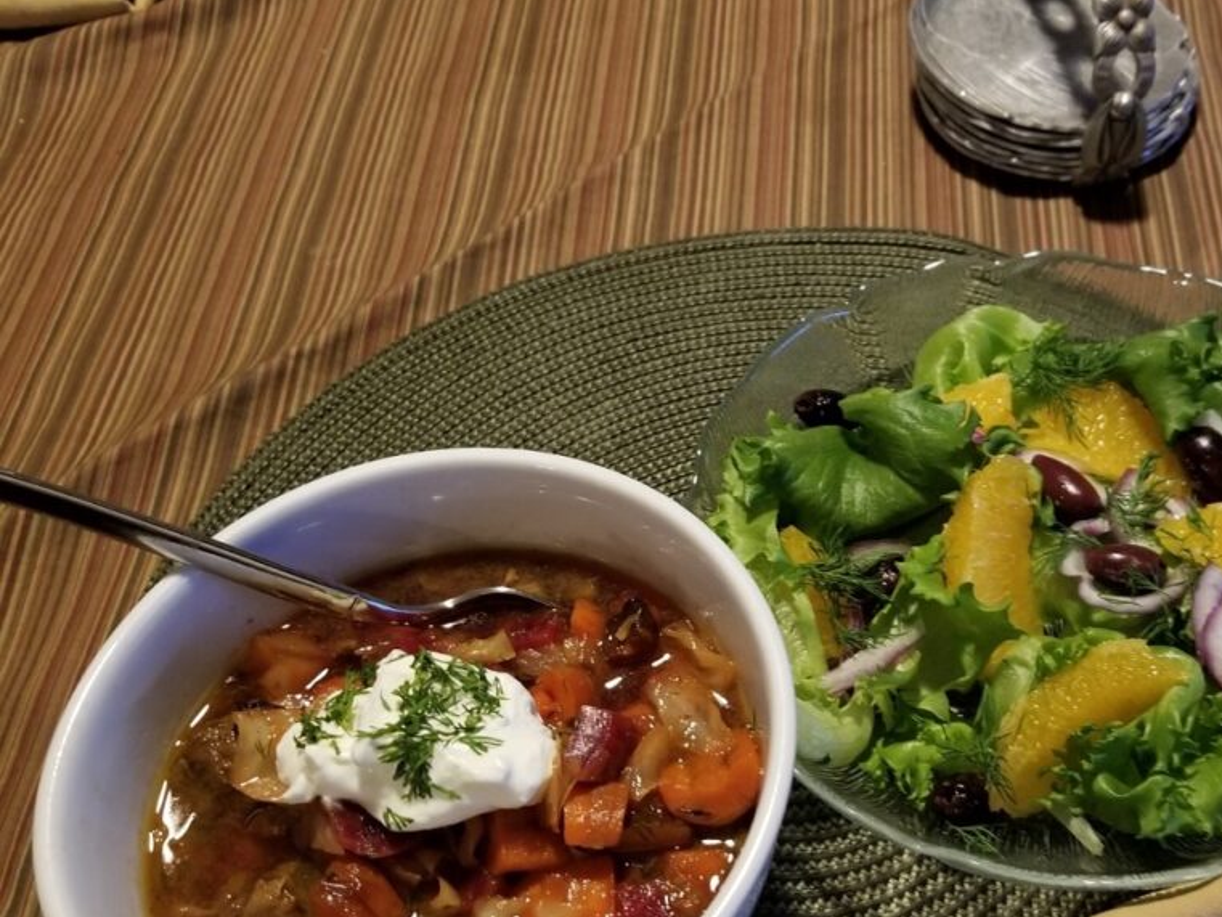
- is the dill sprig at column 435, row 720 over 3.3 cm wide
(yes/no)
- no
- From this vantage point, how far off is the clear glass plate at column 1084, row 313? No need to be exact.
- about 20 in
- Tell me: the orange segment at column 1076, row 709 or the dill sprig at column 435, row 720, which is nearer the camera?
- the dill sprig
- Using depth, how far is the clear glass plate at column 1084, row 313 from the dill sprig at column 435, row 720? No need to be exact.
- about 10 in
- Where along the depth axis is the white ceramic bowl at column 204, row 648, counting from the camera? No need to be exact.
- about 14 in
